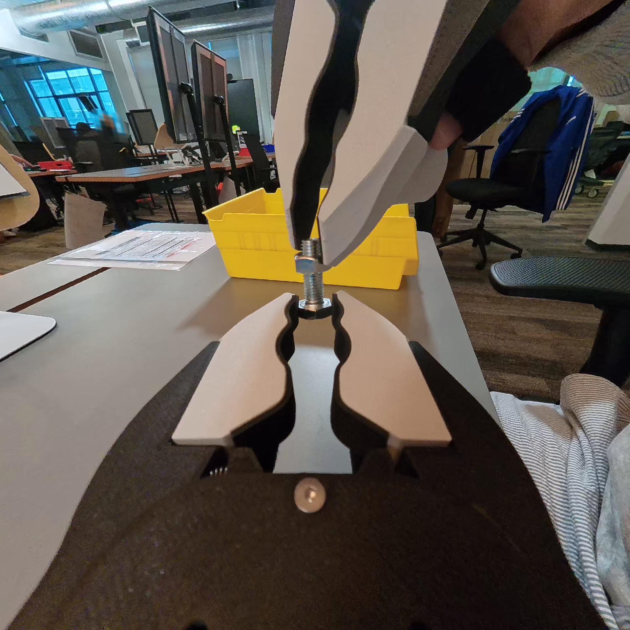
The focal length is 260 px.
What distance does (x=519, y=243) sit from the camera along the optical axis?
2419 millimetres

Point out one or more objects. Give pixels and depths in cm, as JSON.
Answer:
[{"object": "bin", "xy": [259, 238], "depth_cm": 36.8}, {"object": "bolt", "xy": [311, 272], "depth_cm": 11.8}]

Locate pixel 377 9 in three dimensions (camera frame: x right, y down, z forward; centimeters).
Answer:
(1.9, -9.1, 7.9)

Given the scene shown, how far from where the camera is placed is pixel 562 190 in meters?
1.759

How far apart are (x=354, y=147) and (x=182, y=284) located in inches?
15.55

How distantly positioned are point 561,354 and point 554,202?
1.119 meters

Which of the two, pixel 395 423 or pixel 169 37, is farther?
pixel 169 37

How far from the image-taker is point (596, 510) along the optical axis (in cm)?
19.6

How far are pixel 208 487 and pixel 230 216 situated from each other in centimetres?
35.8

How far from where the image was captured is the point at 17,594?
132 millimetres

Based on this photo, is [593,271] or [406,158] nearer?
[406,158]

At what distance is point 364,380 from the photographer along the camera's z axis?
7.9 centimetres

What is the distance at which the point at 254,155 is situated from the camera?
3168mm

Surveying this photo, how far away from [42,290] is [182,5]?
6314 mm

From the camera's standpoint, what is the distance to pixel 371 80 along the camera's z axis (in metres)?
0.082

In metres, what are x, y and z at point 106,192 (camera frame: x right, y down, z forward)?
(-1.607, -0.948, 2.040)

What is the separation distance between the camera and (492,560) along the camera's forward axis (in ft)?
0.138

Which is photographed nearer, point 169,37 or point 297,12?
point 297,12
